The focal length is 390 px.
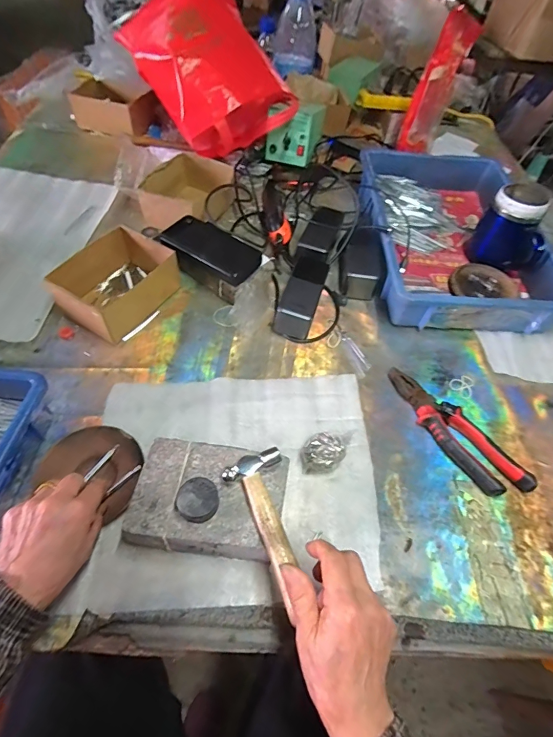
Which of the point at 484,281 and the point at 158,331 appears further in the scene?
the point at 484,281

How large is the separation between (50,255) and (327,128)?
708 mm

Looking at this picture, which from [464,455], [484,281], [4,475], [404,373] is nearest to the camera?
[4,475]

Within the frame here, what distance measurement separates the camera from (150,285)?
55.9cm

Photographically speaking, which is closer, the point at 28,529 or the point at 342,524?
the point at 28,529

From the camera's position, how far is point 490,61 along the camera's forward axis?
1254 mm

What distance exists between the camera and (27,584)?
1.031 ft

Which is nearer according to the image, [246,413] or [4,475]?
[4,475]

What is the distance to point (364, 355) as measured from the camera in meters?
0.587

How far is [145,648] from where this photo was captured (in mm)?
384

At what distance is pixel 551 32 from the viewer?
1.109 meters

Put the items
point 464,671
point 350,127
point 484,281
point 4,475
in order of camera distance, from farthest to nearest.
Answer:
point 350,127
point 464,671
point 484,281
point 4,475

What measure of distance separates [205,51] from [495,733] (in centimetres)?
140.8

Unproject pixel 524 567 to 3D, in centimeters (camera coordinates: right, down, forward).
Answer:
(27.3, 21.9, 43.2)

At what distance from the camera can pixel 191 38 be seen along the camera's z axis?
2.337ft

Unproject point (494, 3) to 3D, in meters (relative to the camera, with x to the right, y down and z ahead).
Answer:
(0.669, -1.119, 1.202)

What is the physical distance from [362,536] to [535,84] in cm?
227.8

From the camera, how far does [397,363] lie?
0.586m

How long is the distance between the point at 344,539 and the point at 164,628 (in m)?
0.200

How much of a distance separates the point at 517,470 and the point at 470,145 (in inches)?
37.04

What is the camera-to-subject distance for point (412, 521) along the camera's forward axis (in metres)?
0.454

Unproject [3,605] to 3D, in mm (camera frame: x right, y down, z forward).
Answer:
(-208, 181, 300)

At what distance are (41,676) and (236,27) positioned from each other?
102.9 centimetres
